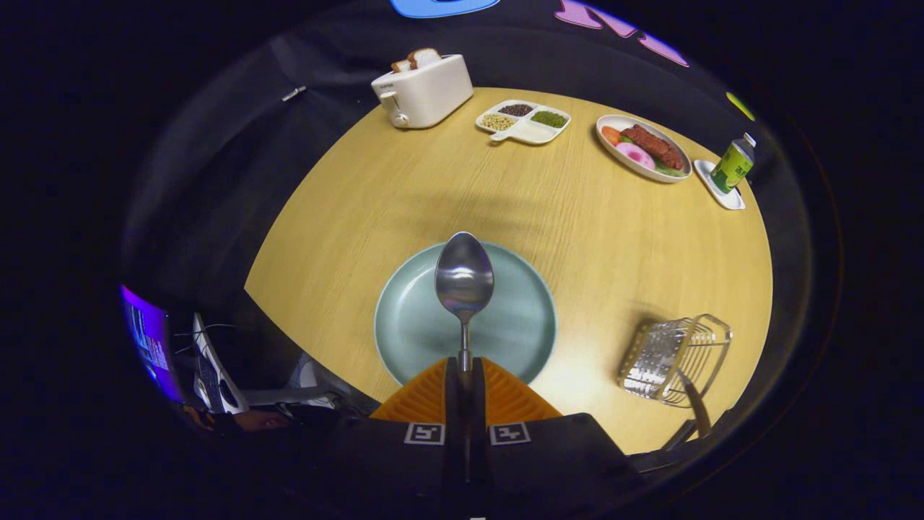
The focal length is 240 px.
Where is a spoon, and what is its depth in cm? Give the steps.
Location: (465, 278)
Endpoints: (441, 303), (488, 303)
Size in pixels = 488 − 441 = 47 px
True size ≈ 3.1 cm
Distance from the camera = focal length × true size ÷ size in pixels = 240 × 3.1 ÷ 47 = 15.8 cm
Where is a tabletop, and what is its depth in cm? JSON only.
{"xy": [577, 217], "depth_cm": 28.8}
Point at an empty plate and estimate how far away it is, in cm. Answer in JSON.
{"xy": [411, 324], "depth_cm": 27.1}
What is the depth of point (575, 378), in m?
0.222
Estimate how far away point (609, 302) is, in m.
0.243
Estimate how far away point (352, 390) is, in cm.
96.4
